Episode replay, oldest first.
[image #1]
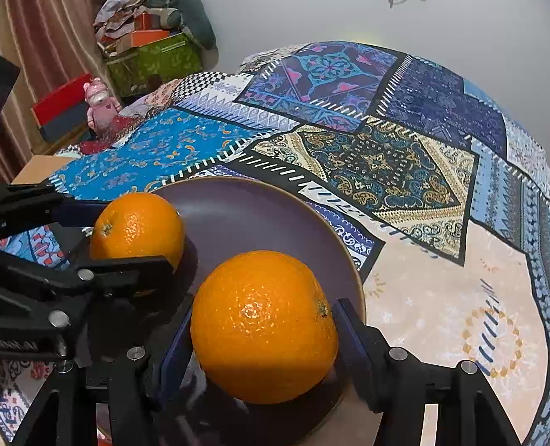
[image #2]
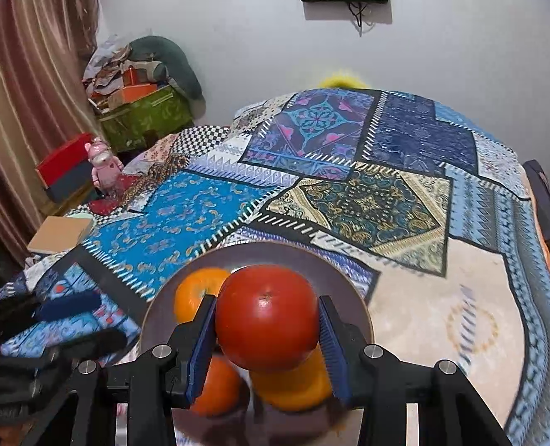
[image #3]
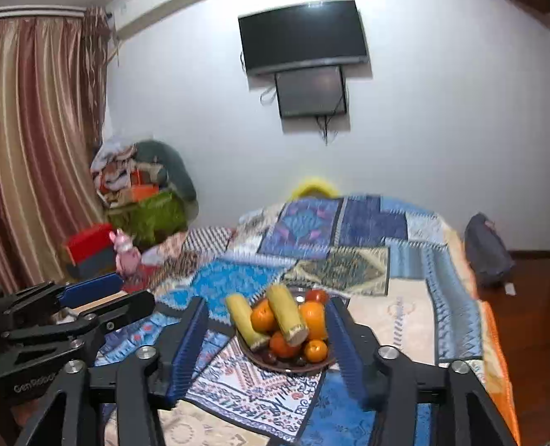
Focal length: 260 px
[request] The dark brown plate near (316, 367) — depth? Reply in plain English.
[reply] Maybe 317 mm.
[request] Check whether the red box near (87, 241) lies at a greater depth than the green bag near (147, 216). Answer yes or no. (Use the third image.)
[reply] no
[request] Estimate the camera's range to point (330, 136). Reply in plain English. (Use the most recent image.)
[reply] It's about 1464 mm away.
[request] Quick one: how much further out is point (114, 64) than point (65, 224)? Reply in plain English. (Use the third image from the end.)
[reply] 945 mm farther.
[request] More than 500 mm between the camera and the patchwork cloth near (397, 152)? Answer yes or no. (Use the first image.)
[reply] no
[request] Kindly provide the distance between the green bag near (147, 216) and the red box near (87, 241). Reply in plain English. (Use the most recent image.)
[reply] ~594 mm
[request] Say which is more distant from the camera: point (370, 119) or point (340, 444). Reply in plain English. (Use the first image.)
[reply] Point (370, 119), it's more distant.
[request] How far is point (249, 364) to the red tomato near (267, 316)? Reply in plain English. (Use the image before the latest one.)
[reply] Somewhere around 22 mm.
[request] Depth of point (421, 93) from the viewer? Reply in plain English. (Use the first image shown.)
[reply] Maybe 321 mm.
